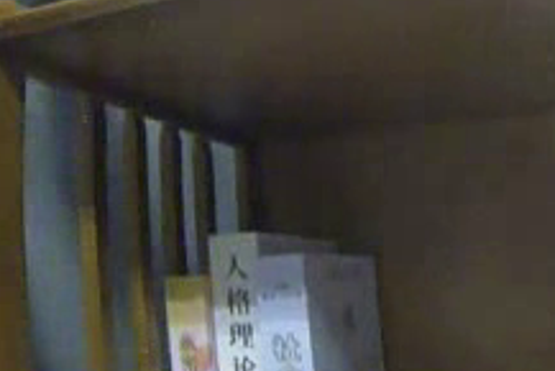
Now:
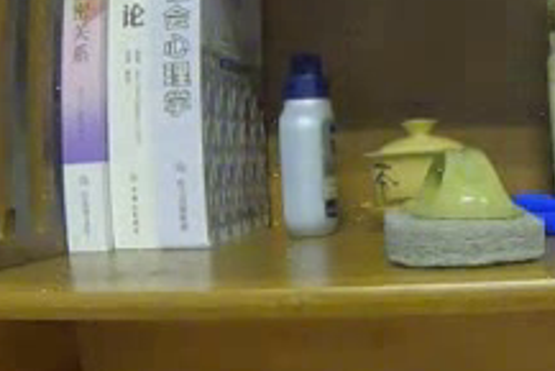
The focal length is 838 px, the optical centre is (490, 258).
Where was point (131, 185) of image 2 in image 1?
out of view
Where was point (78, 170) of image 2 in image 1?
out of view
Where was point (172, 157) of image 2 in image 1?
out of view
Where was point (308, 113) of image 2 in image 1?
out of view
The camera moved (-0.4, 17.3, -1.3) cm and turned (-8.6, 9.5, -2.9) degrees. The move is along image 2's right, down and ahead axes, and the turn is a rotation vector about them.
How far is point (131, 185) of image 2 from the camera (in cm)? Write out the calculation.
Same point in image 1: out of view, so can't triangulate
Depth by eye ≈ 51.1 cm
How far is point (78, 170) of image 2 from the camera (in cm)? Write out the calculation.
Same point in image 1: out of view, so can't triangulate
Depth by eye ≈ 50.0 cm
